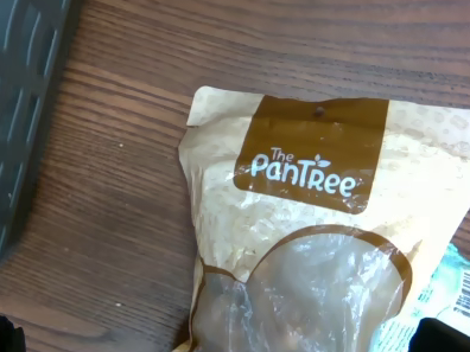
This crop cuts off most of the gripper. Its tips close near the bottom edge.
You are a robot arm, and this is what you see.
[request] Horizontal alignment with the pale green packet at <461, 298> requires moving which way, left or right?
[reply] right
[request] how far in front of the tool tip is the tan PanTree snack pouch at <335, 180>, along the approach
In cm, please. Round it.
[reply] ~11 centimetres
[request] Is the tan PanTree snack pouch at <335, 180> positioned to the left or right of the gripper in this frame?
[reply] right
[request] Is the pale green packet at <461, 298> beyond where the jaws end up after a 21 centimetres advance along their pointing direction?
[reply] no
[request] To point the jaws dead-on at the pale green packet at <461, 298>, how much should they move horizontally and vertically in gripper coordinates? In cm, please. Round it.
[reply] right: 15 centimetres and down: 7 centimetres
